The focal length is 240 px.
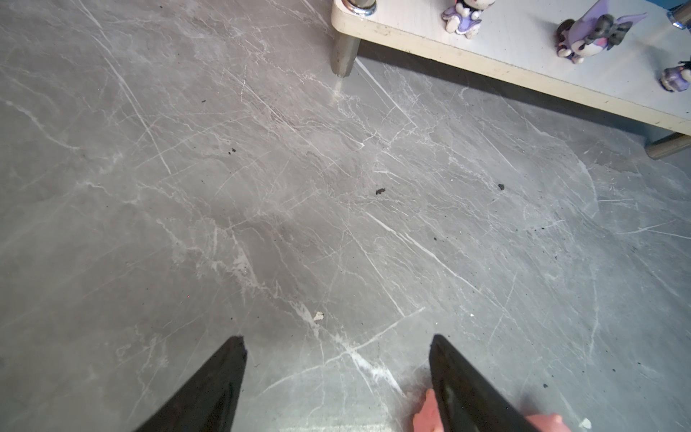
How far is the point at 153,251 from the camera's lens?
175 millimetres

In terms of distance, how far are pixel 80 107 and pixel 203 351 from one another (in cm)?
20.5

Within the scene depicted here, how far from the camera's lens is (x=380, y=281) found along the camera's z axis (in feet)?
0.671

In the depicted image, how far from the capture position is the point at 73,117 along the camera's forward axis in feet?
0.622

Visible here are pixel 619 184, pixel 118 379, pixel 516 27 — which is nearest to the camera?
pixel 118 379

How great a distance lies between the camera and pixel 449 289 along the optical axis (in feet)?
0.709

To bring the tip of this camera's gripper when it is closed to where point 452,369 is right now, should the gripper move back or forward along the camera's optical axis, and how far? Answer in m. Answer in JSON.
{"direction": "back", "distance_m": 0.018}

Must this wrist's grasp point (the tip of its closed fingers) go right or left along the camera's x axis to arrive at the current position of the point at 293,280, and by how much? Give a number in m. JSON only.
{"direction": "left", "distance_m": 0.033}

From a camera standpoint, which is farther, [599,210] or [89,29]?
[599,210]

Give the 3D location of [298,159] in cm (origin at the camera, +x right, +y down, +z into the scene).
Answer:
(-3.5, -4.4, 22.1)

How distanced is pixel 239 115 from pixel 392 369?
239 mm

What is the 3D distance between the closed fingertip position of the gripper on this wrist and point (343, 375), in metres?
0.105

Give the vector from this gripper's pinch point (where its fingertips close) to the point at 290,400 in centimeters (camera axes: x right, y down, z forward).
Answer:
(-3.1, 7.1, 7.3)

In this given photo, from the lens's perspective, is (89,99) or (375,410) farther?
(89,99)

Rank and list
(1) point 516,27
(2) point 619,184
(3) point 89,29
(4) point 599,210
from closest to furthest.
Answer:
(3) point 89,29
(1) point 516,27
(4) point 599,210
(2) point 619,184

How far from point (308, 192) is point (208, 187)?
0.081 metres

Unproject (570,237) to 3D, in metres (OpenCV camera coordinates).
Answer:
(0.257, 0.027, 0.265)

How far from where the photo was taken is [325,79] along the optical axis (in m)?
0.255

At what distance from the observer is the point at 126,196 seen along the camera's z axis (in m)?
0.182

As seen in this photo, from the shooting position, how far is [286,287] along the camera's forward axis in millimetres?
187

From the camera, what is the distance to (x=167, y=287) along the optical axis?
0.170 m

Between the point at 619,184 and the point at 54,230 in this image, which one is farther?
the point at 619,184

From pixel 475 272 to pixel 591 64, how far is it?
243mm

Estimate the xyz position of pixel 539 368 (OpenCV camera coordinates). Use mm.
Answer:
(179, 130, 213)

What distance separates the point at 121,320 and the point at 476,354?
0.268 metres

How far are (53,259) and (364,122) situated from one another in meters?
0.262

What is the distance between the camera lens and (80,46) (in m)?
0.208
